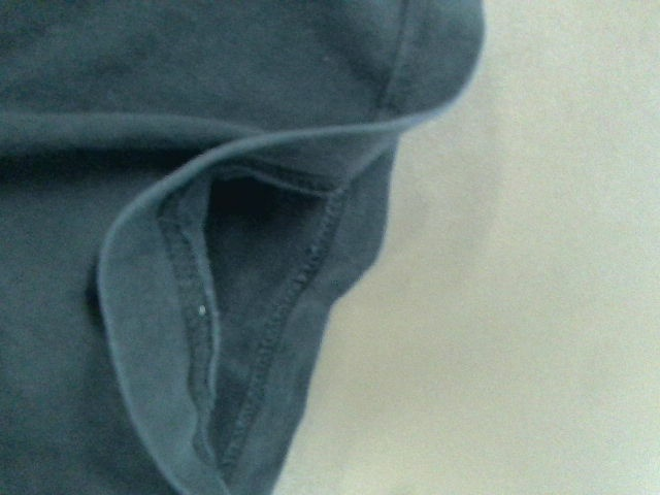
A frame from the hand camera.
* **distance camera to the spot at x=278, y=340:** 145 mm
* **distance camera to the spot at x=408, y=347:** 165 mm
* **distance camera to the spot at x=457, y=156:** 157 mm
* **distance camera to the spot at x=398, y=475:** 172 mm
* **distance camera to the spot at x=459, y=404:** 174 mm
* **distance camera to the spot at x=470, y=129:** 157 mm
* **sensor-to-spot at x=11, y=369 distance:** 132 mm
